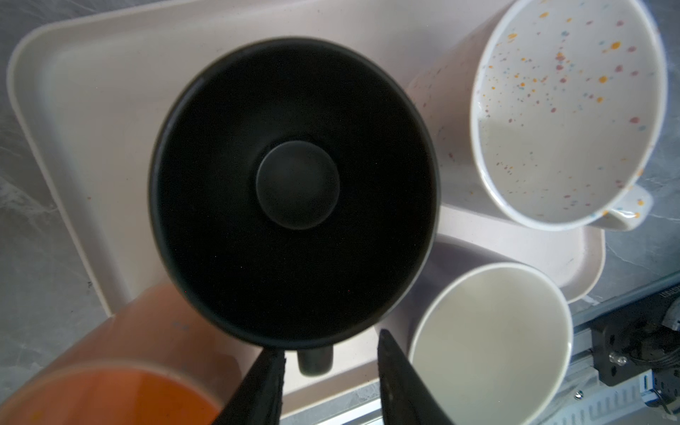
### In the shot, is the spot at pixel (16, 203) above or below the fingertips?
Above

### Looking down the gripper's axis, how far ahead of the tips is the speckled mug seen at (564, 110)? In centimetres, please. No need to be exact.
7 cm

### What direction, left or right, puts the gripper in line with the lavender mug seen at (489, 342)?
Right

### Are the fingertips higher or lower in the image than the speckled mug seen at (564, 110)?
Lower

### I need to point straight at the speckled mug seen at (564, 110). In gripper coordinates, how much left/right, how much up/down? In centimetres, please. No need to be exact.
Right by 13 cm, up by 7 cm

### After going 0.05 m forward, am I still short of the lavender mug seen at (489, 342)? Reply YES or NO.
NO

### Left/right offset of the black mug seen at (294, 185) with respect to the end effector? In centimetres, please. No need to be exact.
Left by 2 cm

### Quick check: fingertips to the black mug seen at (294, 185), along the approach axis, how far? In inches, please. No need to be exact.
3 in

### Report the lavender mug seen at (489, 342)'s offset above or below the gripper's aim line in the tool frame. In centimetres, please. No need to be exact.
Down by 5 cm

